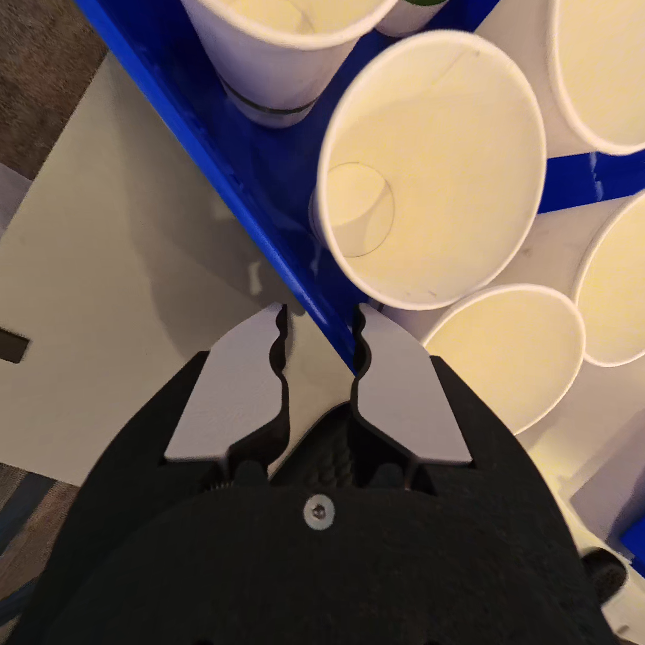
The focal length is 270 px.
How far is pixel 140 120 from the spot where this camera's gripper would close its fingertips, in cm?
15.7

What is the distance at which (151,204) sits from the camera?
175 millimetres

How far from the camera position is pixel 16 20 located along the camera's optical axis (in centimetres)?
61.8

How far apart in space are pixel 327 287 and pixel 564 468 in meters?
0.414

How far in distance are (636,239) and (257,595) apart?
0.714ft

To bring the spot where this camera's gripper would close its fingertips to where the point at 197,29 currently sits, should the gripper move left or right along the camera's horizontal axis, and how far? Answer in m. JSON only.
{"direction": "left", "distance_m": 0.044}

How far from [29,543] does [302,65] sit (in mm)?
1739

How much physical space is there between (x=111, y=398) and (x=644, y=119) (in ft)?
1.124

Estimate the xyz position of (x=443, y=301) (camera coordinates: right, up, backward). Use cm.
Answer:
(5.0, 0.9, -11.2)

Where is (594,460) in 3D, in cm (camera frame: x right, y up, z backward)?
(36.9, -18.7, -36.6)

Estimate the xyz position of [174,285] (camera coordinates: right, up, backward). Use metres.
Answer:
(-0.105, 0.027, -0.192)

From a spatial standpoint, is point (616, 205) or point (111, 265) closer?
point (616, 205)

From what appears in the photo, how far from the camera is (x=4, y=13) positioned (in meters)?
0.612

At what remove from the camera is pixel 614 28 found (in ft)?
0.378

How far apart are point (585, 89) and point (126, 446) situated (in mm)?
214

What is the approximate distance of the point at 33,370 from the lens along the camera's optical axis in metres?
0.189

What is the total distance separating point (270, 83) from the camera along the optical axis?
0.109 metres

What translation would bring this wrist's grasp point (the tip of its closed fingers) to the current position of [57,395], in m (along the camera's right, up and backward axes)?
(-0.192, -0.061, -0.052)

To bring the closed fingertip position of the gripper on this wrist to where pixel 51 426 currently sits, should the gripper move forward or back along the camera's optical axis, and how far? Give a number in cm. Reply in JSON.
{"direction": "forward", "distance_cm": 5.8}

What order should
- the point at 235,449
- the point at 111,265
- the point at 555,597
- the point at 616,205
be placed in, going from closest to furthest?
the point at 555,597, the point at 235,449, the point at 616,205, the point at 111,265

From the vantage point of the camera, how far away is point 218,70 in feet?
0.419

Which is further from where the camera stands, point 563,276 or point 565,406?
point 565,406

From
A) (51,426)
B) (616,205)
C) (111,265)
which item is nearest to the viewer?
(616,205)

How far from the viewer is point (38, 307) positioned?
17.8cm

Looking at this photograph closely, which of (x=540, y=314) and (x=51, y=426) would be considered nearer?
(x=540, y=314)

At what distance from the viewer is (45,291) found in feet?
0.578
